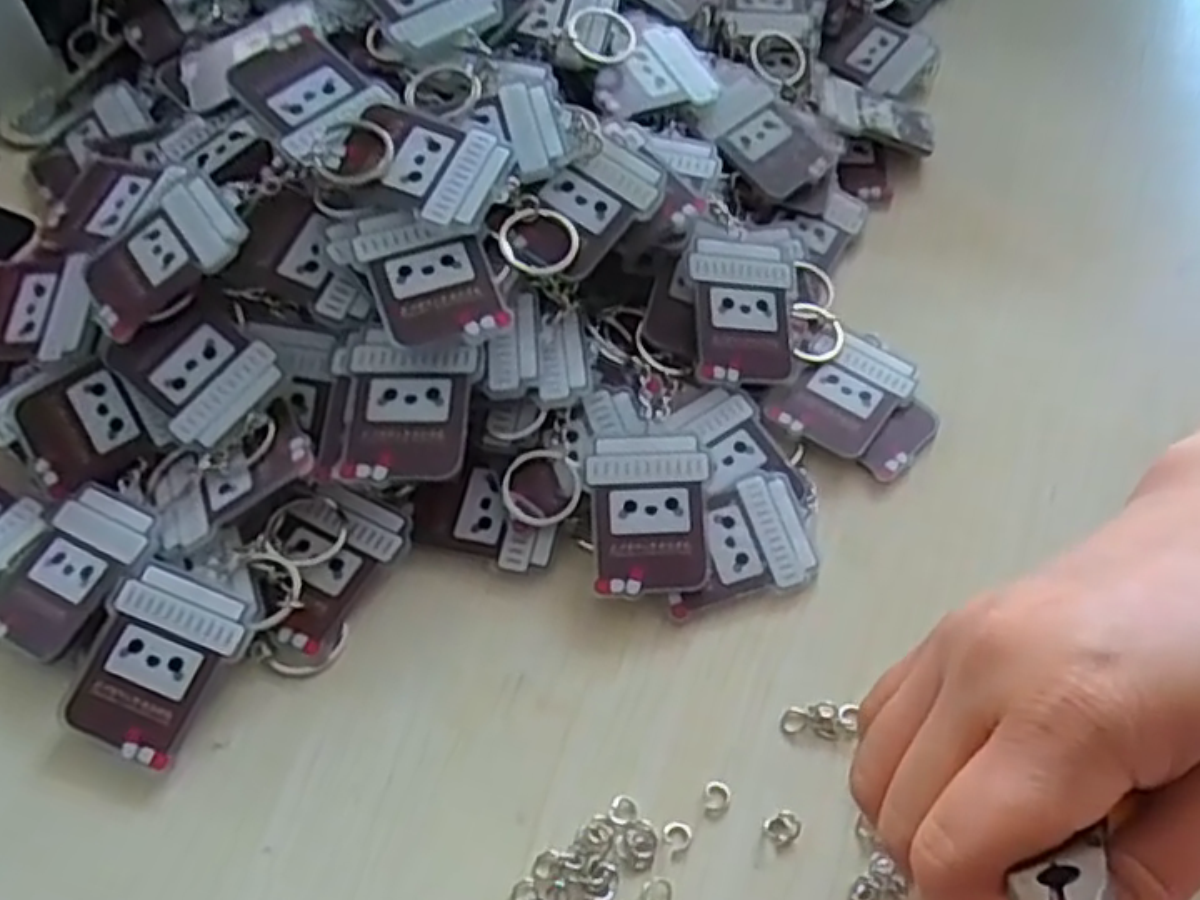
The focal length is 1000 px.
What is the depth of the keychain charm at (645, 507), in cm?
31.7
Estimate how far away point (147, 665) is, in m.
0.285
